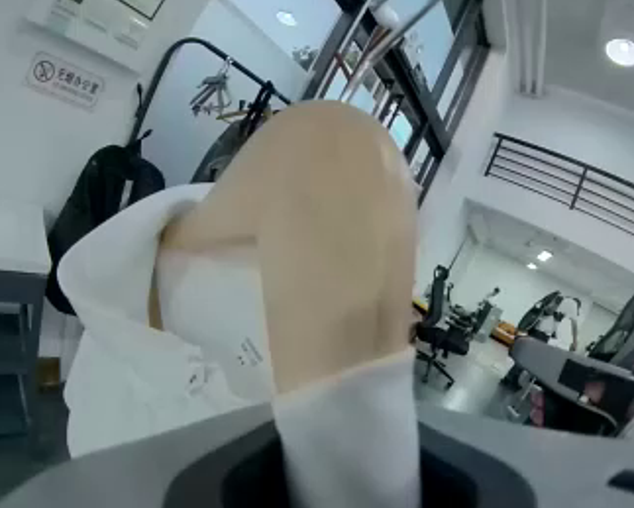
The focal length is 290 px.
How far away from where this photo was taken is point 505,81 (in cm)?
383.4

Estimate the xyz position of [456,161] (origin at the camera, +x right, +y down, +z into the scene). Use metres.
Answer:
(1.956, -1.316, 3.817)

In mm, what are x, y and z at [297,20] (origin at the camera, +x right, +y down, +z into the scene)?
(-137, -1385, 1493)

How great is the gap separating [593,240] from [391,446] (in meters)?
5.594

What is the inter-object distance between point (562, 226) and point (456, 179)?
6.674ft

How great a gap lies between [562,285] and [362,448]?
6.337m

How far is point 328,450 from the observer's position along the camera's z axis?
63 millimetres

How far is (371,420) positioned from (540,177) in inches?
220.25

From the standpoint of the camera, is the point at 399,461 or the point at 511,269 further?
the point at 511,269

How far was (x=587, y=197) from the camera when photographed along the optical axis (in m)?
3.670

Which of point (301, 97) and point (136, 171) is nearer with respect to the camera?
point (136, 171)

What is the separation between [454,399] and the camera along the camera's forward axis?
9.816 feet

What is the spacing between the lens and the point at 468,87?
3679 millimetres

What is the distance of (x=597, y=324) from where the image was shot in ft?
12.998

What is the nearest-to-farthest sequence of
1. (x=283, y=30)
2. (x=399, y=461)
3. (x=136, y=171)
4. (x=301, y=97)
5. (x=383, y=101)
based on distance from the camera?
(x=399, y=461) < (x=136, y=171) < (x=283, y=30) < (x=301, y=97) < (x=383, y=101)

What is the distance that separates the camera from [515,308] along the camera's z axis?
4851mm

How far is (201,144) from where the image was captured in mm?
1440

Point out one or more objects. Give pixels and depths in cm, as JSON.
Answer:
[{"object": "white fabric", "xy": [352, 471], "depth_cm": 6.1}]
